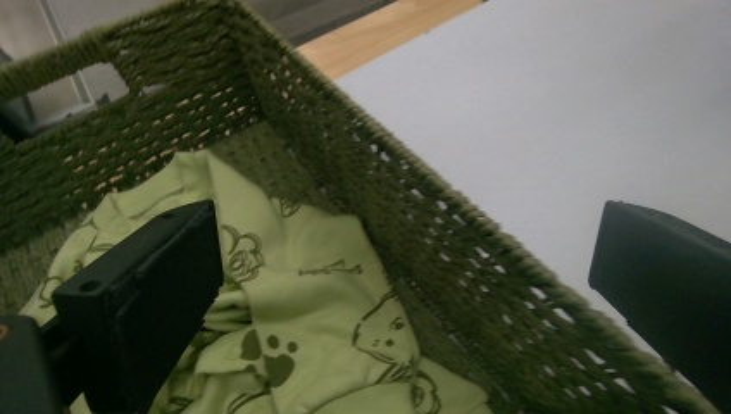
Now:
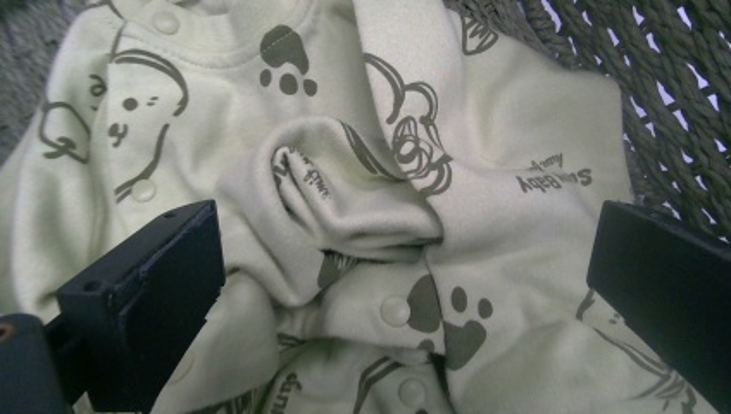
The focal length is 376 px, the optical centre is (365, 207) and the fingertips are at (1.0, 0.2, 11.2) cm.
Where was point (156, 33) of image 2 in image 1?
[115, 235]
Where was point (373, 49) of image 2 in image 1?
[225, 222]
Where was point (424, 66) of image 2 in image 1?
[252, 225]
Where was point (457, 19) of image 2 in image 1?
[277, 201]
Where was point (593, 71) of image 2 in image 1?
[348, 214]
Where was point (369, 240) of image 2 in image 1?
[217, 315]
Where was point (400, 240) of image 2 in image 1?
[234, 314]
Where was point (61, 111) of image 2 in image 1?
[54, 281]
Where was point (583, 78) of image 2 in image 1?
[339, 218]
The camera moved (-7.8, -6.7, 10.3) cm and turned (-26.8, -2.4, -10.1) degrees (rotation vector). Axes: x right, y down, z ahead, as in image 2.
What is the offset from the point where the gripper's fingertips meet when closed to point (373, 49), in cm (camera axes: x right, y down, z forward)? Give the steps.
Match in image 1: (225, 222)
Lens distortion: small
Corrected for the turn = (225, 222) rotated by (26.8, 2.4, 10.1) degrees = (244, 10)
Disparity in x = 244 - 373 = -129 px
Pixels from centre = 244 - 365 = -121 px
Depth = (focal length * move right - pixels from centre * move ahead) / disparity = (376 * (-7.8) - (-121) * 10.3) / (-129) = (-2932.8 - (-1246.3)) / (-129) = -1686.5 / (-129) = 13.1 cm
Right of the camera = (x - centre x) * depth / focal length = (373 - 365) * 13.1 / 376 = 0.3 cm
Down from the camera = (y - centre y) * depth / focal length = (49 - 207) * 13.1 / 376 = -5.5 cm
From the fingertips = (right, down, depth) - fingertips = (0.3, -5.5, 13.1) - (1.0, 0.2, 11.2) = (-0.7, -5.7, 1.9) cm
Would the fingertips close on that exact spot? no
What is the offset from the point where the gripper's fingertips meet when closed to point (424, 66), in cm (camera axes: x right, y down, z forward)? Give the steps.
Match in image 1: (252, 225)
Lens distortion: small
Corrected for the turn = (252, 225) rotated by (26.8, 2.4, 10.1) degrees = (273, 19)
Disparity in x = 273 - 424 = -151 px
Pixels from centre = 273 - 365 = -92 px
Depth = (focal length * move right - pixels from centre * move ahead) / disparity = (376 * (-7.8) - (-92) * 10.3) / (-151) = (-2932.8 - (-947.6)) / (-151) = -1985.2 / (-151) = 13.1 cm
Right of the camera = (x - centre x) * depth / focal length = (424 - 365) * 13.1 / 376 = 2.1 cm
Down from the camera = (y - centre y) * depth / focal length = (66 - 207) * 13.1 / 376 = -4.9 cm
From the fingertips = (right, down, depth) - fingertips = (2.1, -4.9, 13.1) - (1.0, 0.2, 11.2) = (1.1, -5.1, 1.9) cm
Would the fingertips close on that exact spot? no
